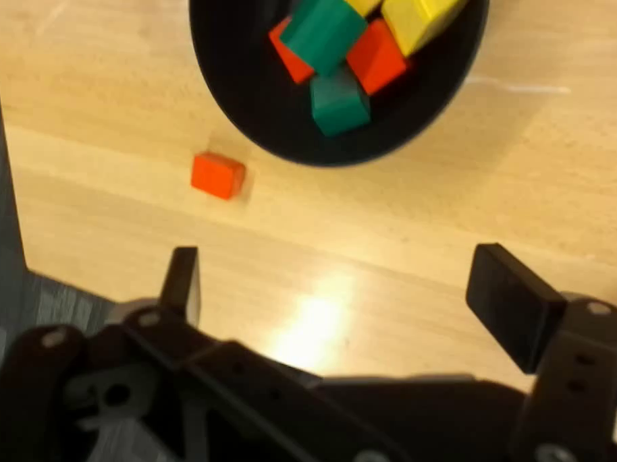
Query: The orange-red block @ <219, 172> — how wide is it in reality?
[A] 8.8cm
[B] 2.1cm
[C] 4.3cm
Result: C
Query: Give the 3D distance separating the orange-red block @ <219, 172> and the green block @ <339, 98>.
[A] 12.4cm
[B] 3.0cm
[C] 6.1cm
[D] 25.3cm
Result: A
